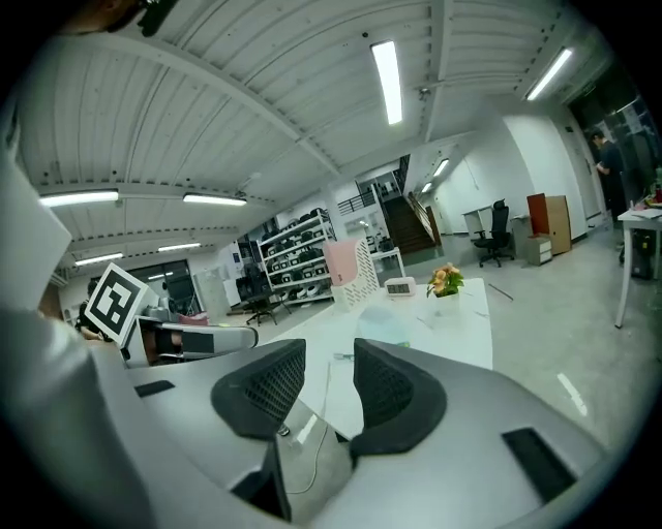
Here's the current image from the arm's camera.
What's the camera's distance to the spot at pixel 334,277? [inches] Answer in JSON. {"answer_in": 27.5}
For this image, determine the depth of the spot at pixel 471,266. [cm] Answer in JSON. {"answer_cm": 228.6}
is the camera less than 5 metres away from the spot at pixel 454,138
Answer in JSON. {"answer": true}
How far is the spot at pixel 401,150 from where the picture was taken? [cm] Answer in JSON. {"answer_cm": 263.3}
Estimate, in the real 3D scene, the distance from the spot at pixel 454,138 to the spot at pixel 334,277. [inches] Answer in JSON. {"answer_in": 159.6}
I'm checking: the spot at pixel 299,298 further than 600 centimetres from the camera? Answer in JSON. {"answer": false}
